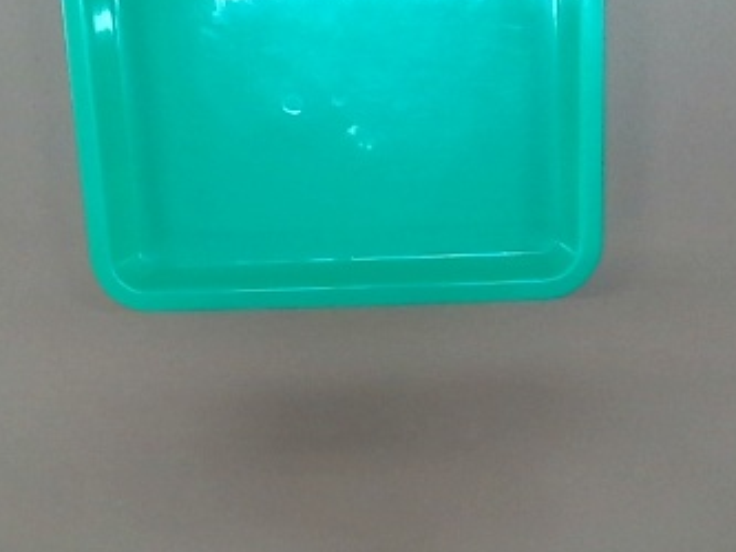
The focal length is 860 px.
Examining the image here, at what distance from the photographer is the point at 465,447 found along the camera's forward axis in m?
0.61

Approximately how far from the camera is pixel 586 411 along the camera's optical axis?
1.958 ft

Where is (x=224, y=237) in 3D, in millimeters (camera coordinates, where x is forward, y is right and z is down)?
(585, -97, -26)

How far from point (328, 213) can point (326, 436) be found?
6.29 inches

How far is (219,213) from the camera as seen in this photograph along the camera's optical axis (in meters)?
0.58

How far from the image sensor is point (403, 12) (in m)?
0.55

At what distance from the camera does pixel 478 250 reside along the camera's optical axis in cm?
57.7

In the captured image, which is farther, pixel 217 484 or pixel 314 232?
pixel 217 484

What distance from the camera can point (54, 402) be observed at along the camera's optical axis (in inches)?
24.29

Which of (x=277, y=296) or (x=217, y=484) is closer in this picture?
(x=277, y=296)

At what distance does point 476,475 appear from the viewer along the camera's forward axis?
612 millimetres

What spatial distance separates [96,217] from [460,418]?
28.3cm

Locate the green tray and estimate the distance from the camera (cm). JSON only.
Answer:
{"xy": [332, 87], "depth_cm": 55.8}

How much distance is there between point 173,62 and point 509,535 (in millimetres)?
405

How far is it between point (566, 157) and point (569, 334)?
0.12 m

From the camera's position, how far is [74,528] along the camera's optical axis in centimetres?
63.8

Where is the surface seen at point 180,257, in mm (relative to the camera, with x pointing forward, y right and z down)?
(589, -129, -13)
